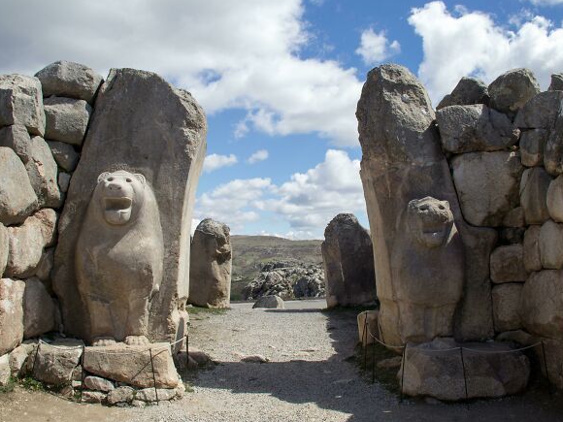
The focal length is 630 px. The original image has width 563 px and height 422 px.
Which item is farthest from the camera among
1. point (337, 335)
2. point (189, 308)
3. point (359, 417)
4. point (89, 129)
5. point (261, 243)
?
point (261, 243)

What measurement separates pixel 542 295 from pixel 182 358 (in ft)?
12.8

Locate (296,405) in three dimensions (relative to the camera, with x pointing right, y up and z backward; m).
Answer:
(0.14, -1.88, -6.06)

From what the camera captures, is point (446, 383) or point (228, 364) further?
point (228, 364)

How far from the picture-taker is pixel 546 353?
6.06 metres

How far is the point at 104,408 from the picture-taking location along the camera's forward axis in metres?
5.62

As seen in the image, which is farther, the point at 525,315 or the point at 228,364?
the point at 228,364

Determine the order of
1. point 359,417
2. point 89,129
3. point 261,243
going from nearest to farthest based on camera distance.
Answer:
point 359,417
point 89,129
point 261,243

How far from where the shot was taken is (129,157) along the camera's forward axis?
6.70 m

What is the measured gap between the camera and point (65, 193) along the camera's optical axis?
6.62 metres

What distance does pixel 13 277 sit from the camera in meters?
5.82

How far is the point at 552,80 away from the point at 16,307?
19.3ft

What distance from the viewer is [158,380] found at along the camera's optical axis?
19.6 feet

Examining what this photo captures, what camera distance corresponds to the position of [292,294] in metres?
20.1

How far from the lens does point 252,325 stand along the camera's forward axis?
11.1 metres

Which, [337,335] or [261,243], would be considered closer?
[337,335]

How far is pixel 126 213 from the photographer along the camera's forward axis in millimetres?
6195

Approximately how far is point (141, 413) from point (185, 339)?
1793 mm

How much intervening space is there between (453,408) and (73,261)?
3.99 metres

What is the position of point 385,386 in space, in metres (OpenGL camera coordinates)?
(1.09, -1.83, -6.57)

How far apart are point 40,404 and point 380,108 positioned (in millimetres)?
4474

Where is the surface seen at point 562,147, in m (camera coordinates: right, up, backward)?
(2.57, 0.58, -5.81)

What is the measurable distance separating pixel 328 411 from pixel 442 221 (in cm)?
213
